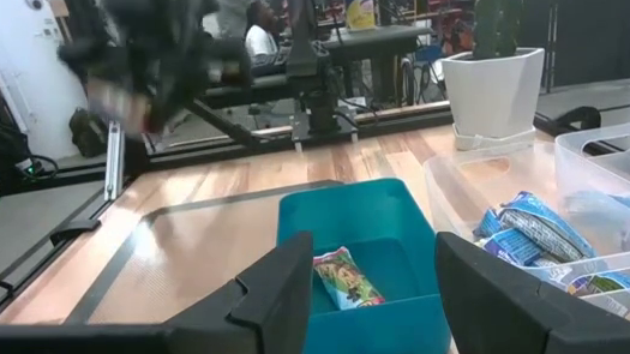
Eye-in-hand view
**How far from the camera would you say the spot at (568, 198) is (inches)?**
15 inches

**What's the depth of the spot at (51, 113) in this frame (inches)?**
128 inches

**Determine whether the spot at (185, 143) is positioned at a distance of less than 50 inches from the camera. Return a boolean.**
true

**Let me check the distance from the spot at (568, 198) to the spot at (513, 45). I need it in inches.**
11 inches

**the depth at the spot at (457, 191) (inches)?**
19 inches

